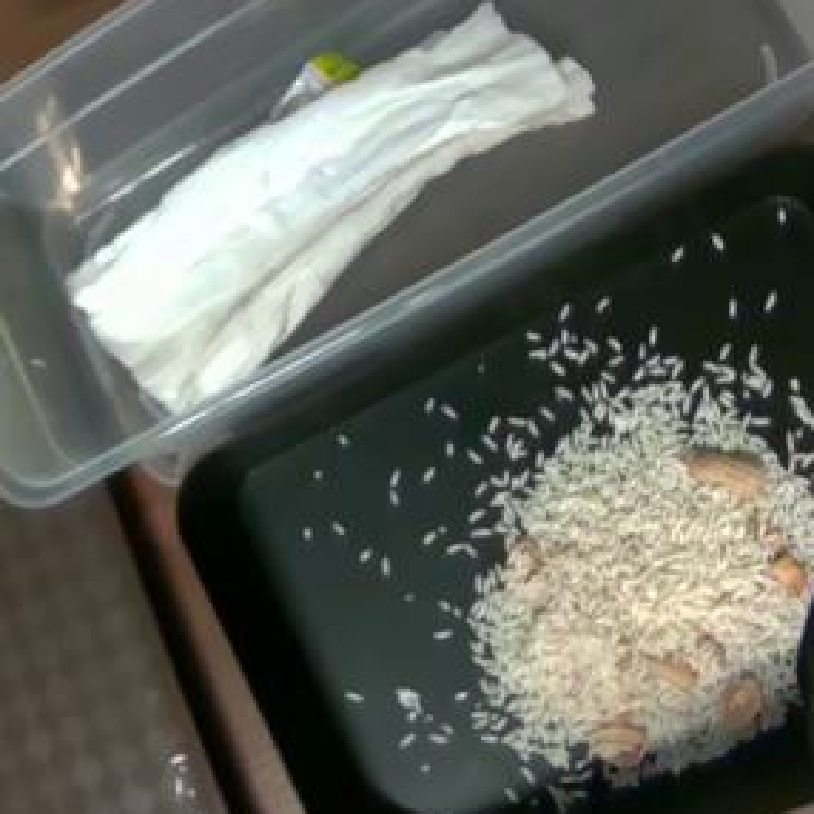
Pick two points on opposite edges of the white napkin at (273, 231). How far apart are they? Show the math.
Actual size ≈ 19.5 cm
Endpoints: (114, 353), (528, 37)
Apparent size = √((528 − 114)² + (353 − 37)²) = 521 px
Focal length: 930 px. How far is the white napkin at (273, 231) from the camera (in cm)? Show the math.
Distance = focal length × actual size ÷ apparent size = 930 × 19.5 ÷ 521 = 34.8 cm
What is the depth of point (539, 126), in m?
0.349
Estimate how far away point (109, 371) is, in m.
0.363
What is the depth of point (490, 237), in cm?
35.5
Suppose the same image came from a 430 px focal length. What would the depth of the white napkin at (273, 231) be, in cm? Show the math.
Distance = focal length × actual size ÷ apparent size = 430 × 19.5 ÷ 521 = 16.1 cm
